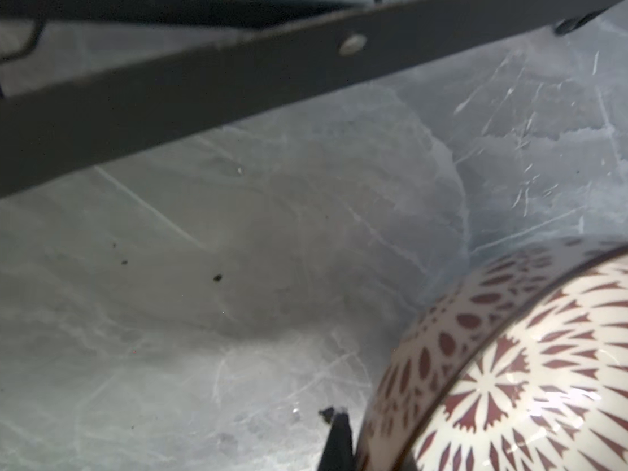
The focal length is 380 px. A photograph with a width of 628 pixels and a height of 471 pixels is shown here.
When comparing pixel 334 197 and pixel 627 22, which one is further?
pixel 627 22

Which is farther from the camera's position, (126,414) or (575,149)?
(575,149)

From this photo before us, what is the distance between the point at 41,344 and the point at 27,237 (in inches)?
1.38

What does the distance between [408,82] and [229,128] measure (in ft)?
0.265

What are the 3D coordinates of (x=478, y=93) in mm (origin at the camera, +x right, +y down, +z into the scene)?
(80, -64, 171)

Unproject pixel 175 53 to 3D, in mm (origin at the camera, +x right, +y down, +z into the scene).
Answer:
(-27, -35, 81)

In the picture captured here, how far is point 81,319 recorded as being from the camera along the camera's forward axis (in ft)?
0.491

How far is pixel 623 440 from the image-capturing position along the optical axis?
11.0 centimetres

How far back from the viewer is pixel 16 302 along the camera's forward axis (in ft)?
0.483

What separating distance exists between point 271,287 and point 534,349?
9.9cm

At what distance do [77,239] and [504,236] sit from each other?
17.6 cm

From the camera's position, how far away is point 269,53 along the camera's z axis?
0.305ft

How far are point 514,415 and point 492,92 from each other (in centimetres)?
13.4

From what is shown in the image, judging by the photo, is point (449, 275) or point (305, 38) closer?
point (305, 38)

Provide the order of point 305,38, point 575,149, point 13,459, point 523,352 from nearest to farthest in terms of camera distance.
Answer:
point 305,38 < point 523,352 < point 13,459 < point 575,149

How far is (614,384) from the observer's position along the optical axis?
0.111 metres

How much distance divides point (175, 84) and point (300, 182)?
74 millimetres

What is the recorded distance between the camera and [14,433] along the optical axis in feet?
0.481

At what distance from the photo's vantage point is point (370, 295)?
16.3 centimetres

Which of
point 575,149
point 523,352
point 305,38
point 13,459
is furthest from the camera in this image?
point 575,149

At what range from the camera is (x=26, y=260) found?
0.148 m

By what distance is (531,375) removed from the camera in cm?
12.1

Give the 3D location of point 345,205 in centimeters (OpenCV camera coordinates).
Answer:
(1.4, -1.2, 16.2)
